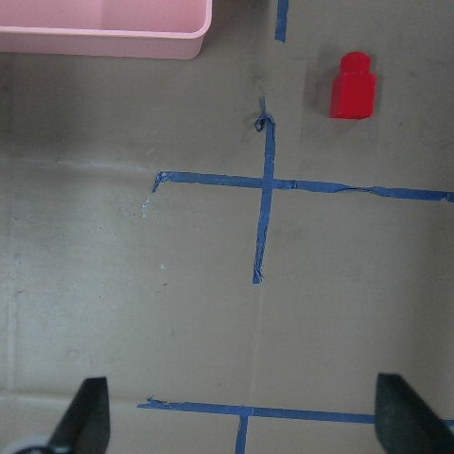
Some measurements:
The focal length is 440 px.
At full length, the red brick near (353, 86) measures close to 0.062 metres.
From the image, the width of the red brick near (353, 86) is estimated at 0.037 metres.
